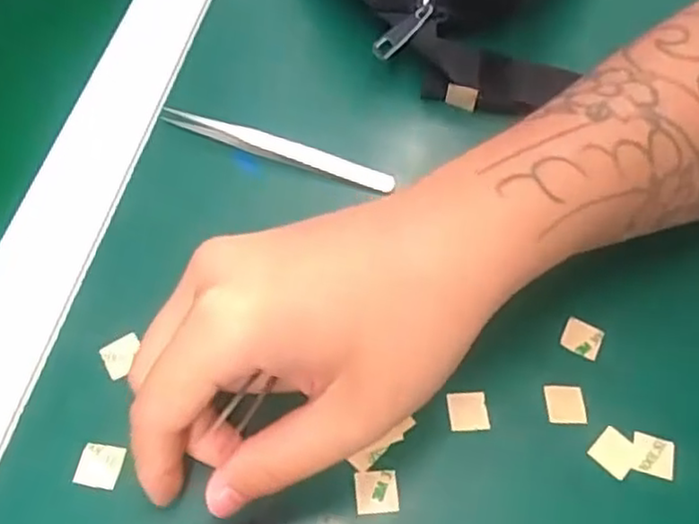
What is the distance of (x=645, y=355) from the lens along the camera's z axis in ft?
0.958

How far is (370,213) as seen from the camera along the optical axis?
0.240 m

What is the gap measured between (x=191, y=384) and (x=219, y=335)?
19 mm

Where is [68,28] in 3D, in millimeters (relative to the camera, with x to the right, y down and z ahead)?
(-308, -257, 761)

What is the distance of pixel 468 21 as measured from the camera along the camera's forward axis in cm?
38.1

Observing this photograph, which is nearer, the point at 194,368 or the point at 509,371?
the point at 194,368

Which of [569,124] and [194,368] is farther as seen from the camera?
[569,124]

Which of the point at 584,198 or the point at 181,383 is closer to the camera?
the point at 181,383

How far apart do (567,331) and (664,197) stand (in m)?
0.068

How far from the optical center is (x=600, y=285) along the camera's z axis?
0.999 feet

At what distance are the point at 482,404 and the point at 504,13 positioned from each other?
220 mm

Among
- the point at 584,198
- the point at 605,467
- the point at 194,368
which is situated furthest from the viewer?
the point at 605,467

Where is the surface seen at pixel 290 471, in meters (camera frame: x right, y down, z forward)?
(-0.019, 0.066, 0.218)

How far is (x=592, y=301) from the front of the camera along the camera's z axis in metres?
0.302

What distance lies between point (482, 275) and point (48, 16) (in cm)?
69.6

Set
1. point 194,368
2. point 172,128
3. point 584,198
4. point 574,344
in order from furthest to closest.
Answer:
point 172,128 → point 574,344 → point 584,198 → point 194,368

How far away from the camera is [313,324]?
20.0 cm

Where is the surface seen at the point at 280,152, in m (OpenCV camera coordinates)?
(-0.033, -0.052, 0.331)

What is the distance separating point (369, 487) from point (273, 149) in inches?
6.39

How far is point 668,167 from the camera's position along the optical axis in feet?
0.851

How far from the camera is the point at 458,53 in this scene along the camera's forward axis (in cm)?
36.8

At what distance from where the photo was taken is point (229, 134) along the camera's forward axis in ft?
1.098

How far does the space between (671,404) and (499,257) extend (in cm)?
11.8
